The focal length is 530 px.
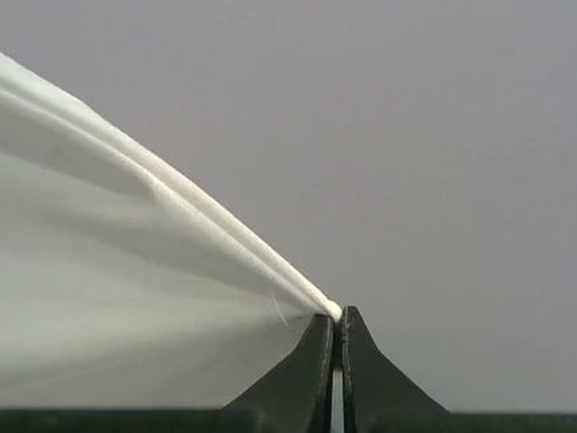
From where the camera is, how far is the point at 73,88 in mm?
684

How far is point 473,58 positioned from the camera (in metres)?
0.513

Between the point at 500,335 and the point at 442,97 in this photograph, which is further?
the point at 500,335

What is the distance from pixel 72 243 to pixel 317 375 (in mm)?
140

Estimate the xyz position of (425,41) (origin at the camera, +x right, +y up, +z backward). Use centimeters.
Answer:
(13.6, 17.3, -52.2)

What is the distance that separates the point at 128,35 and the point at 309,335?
23.31 inches

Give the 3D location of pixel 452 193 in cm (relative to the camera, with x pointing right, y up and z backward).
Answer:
(18.2, 2.5, -57.7)

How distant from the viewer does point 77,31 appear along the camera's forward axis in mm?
650

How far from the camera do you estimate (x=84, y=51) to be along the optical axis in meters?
0.658

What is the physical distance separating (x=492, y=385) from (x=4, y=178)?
0.643 metres

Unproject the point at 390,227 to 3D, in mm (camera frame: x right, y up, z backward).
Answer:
(121, -13, -621)

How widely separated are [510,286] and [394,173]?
0.194m

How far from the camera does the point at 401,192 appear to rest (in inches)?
23.52

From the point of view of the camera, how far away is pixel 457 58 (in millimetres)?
518

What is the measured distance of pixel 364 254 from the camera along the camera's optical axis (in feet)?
2.126

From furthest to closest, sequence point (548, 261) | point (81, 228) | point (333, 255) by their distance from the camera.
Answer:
point (333, 255) → point (548, 261) → point (81, 228)

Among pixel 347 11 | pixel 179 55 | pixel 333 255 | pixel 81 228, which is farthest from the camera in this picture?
pixel 333 255

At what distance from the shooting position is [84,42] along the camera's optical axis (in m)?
0.653

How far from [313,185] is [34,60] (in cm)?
37.4

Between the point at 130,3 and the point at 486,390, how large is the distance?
64.1 centimetres

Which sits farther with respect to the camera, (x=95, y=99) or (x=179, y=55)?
(x=95, y=99)

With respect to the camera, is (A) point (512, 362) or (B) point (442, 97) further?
(A) point (512, 362)

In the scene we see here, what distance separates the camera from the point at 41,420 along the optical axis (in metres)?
0.035
